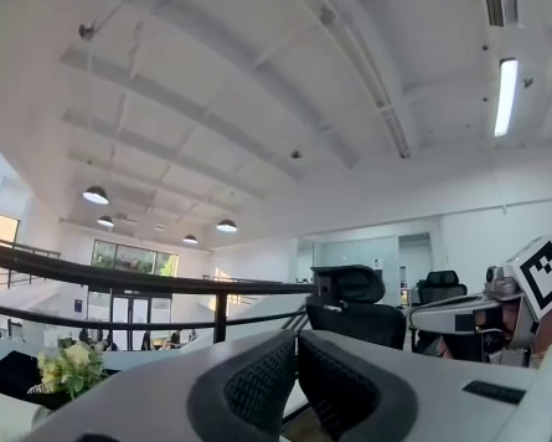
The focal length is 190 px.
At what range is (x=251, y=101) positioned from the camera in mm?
2890

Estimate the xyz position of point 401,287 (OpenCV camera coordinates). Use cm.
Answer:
(348.0, 182.3, 433.7)

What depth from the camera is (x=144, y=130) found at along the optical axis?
11.428 ft

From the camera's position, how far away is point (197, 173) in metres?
4.66

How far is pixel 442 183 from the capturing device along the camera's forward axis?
258.0 cm

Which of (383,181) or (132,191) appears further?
(132,191)

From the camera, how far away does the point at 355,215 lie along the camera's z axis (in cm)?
373.3

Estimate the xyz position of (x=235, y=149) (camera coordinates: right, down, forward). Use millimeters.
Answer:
(-937, -1621, 4135)

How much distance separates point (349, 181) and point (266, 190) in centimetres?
272.9

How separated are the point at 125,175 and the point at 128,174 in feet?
0.40

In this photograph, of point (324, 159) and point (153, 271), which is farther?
point (153, 271)

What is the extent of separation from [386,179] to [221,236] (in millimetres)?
5942

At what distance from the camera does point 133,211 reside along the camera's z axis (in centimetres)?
561.2

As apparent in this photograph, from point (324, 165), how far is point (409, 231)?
114.69 inches

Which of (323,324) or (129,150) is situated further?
(129,150)

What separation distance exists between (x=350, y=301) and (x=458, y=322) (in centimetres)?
57.3

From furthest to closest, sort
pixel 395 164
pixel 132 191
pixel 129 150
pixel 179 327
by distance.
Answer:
pixel 132 191 > pixel 129 150 > pixel 395 164 > pixel 179 327

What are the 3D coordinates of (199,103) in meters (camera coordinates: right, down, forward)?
(-1.380, -2.082, 2.978)

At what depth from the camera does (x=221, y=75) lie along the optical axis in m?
2.42

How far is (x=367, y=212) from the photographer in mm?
3548

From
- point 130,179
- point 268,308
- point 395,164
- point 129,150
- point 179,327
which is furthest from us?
point 130,179

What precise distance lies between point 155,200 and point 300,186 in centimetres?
471.1

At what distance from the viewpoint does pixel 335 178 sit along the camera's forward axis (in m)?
4.27
